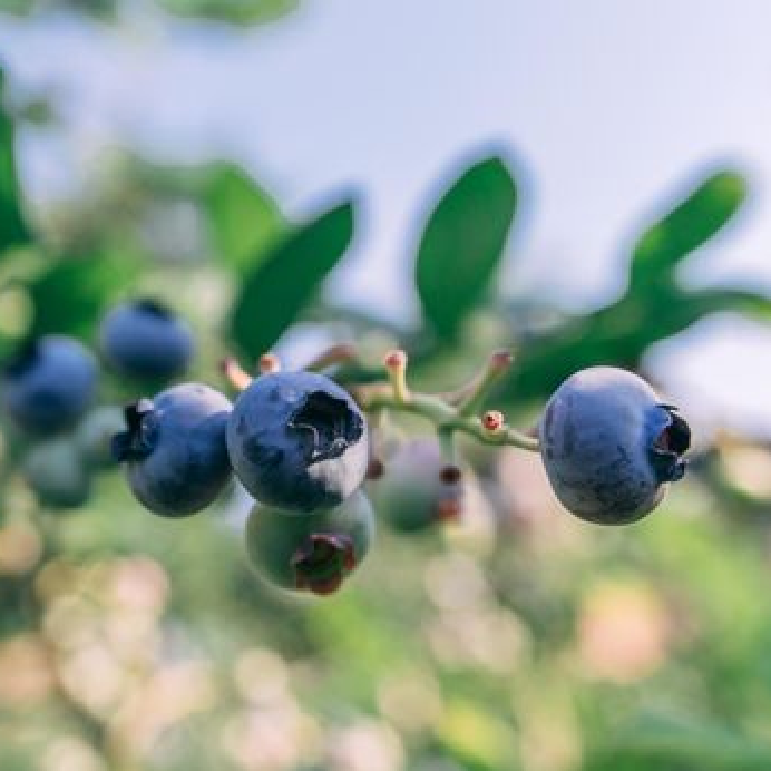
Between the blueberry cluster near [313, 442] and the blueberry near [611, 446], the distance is 2.8 cm.
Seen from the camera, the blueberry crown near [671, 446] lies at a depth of 17.1 cm.
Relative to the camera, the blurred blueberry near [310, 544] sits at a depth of 18.6 cm.
